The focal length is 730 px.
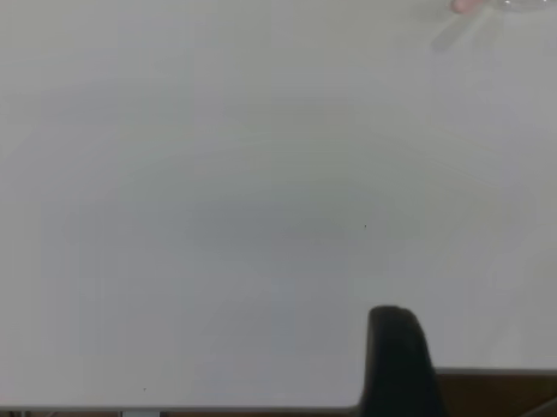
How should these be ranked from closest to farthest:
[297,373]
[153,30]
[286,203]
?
[297,373]
[286,203]
[153,30]

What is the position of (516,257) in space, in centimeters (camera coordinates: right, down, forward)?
(15.7, 3.2, 48.9)

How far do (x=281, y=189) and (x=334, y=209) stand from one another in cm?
3.9

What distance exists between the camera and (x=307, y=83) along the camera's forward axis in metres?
0.546

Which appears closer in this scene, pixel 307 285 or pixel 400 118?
pixel 307 285

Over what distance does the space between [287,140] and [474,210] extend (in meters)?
0.139

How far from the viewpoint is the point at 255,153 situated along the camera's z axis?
0.522 metres

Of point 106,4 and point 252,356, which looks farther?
point 106,4

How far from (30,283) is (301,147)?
20.5cm

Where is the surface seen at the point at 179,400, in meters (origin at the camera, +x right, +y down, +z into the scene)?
(-0.060, 0.118, 0.454)

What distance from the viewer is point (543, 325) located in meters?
0.471

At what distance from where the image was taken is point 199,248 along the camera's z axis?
493 mm

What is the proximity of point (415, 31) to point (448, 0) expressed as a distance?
0.132 ft

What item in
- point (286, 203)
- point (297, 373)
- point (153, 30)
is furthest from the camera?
point (153, 30)

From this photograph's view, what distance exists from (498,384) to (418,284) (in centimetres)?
80.3

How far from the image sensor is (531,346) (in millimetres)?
466

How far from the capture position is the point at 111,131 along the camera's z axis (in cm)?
53.0

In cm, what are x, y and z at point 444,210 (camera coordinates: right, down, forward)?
(11.4, 0.1, 50.3)

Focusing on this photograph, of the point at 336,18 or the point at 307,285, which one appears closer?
the point at 307,285

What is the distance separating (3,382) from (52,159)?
0.509 ft

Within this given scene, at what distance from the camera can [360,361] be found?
1.516ft

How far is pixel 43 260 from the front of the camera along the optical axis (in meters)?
0.491

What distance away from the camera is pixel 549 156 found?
1.698 ft
